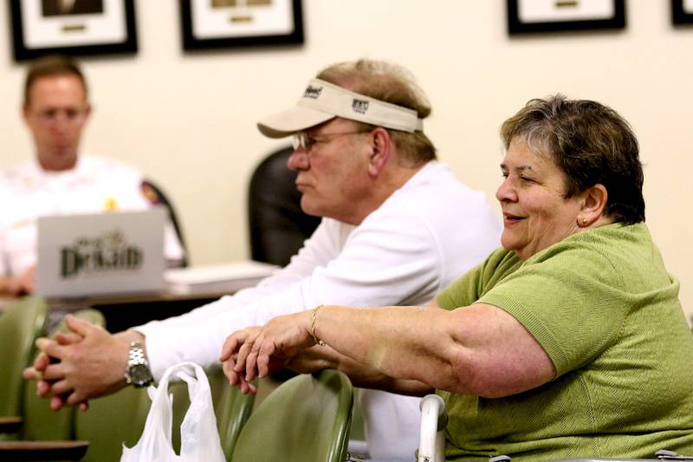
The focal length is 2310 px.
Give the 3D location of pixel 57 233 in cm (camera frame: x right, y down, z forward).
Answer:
(-89, 1, 708)

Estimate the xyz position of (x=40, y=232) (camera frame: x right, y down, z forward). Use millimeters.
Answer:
(-938, 5, 7070)

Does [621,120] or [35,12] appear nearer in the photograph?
[621,120]

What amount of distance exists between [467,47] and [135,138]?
1.40 metres

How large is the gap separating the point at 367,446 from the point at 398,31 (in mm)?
5060

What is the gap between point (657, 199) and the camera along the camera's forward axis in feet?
30.1

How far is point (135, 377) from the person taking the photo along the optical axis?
4.44 metres

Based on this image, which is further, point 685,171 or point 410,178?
point 685,171

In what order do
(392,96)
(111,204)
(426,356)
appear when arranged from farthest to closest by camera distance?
(111,204), (392,96), (426,356)

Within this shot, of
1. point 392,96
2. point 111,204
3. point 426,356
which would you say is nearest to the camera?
point 426,356

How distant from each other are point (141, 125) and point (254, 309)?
16.0 ft

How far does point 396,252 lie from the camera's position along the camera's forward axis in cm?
451

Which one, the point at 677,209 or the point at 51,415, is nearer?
the point at 51,415

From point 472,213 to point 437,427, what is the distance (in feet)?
4.33

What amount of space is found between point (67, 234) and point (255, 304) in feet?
8.32

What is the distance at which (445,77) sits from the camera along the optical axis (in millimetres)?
9398

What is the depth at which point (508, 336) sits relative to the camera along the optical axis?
313 cm

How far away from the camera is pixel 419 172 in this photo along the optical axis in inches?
193

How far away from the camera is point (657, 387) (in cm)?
327

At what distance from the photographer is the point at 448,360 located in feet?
10.5

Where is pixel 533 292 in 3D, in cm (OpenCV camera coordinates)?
(26, 8, 318)

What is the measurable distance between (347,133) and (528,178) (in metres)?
1.46

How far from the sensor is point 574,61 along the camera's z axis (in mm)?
9328
